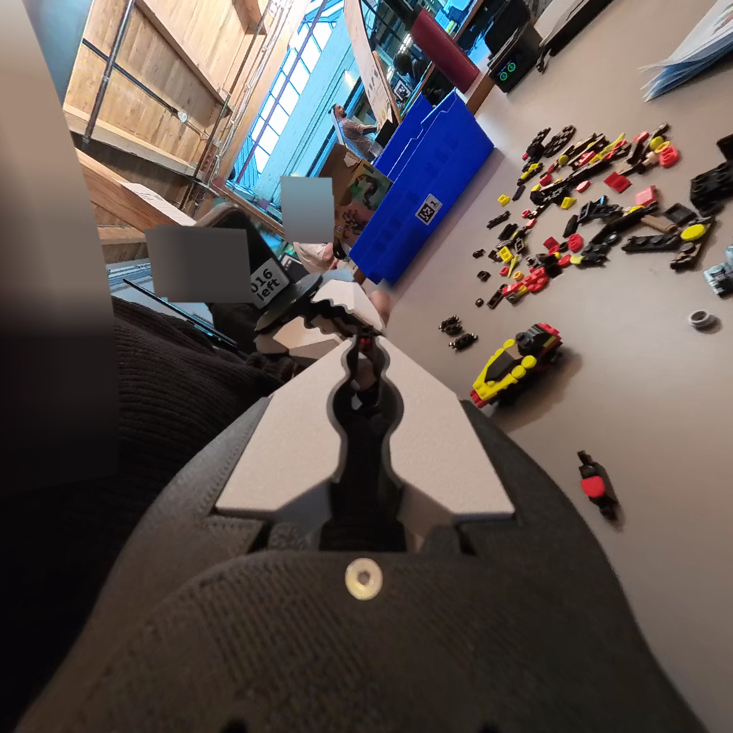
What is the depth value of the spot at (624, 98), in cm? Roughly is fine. Looks like 26 cm.
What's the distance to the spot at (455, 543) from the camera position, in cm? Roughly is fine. Approximately 6 cm.
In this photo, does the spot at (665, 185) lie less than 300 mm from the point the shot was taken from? yes
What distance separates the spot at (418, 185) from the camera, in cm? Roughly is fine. I'd estimate 50 cm.
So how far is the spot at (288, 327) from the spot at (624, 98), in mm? 347 mm
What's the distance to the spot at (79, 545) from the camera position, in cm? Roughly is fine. Maybe 16 cm.
